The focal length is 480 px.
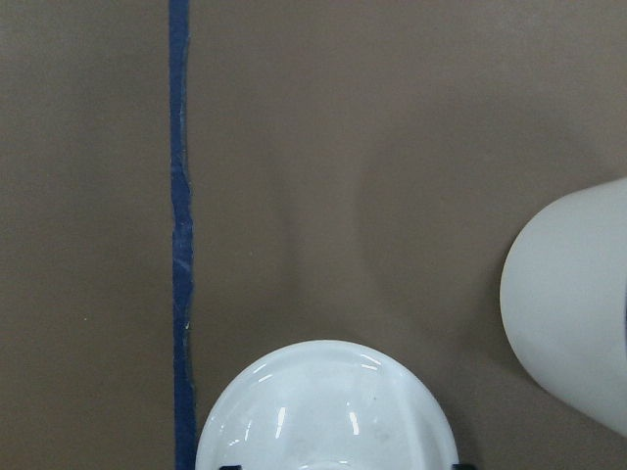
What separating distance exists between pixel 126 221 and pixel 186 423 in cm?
9.0

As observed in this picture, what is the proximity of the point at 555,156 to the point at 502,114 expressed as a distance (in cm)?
3.0

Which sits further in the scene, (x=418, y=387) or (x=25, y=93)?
(x=25, y=93)

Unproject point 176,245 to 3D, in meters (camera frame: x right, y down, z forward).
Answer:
(-0.077, 0.004, 0.206)

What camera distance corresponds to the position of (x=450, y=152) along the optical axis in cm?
20.9

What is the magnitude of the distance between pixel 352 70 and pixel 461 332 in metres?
0.124

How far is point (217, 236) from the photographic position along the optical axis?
0.207 meters

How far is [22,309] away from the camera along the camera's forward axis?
205mm

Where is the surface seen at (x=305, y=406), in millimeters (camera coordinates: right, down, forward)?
(-19, 65, 180)

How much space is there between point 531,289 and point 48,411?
20.3cm

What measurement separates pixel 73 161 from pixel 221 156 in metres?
0.065

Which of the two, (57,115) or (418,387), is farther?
(57,115)

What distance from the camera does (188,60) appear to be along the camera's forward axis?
0.696 feet

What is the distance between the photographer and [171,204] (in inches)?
8.17

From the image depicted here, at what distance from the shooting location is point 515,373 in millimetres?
202

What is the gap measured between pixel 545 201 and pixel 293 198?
0.109 meters

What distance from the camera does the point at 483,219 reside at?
0.207 meters

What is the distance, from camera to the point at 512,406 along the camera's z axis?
0.201 m

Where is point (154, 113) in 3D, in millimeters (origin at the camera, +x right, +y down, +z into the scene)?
(-88, -54, 211)

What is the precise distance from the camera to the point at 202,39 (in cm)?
21.3
